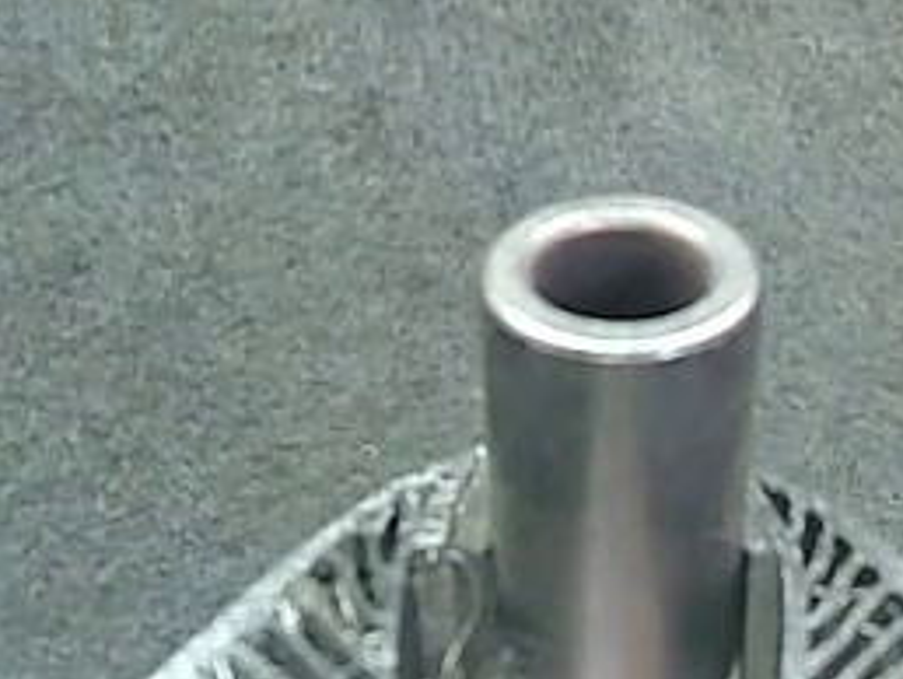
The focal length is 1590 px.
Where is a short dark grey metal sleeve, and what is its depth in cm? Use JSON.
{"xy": [621, 302], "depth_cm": 11.0}
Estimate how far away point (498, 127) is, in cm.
21.9
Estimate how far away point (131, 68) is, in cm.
21.6
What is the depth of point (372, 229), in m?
0.211
